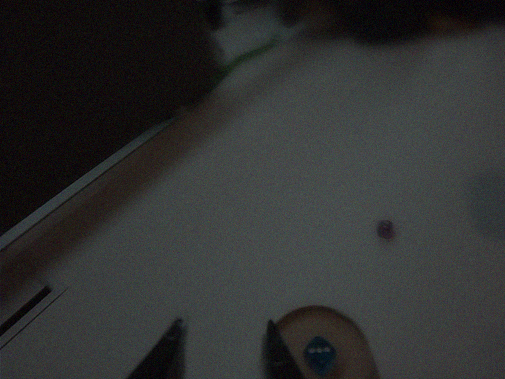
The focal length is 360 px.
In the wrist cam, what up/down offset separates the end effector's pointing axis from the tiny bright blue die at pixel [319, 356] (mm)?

Shift 66 millimeters down to line up.

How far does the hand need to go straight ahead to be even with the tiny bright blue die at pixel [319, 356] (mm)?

About 42 millimeters along the axis.

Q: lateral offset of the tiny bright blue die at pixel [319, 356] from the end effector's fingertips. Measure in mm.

Estimate: 36 millimeters to the right.

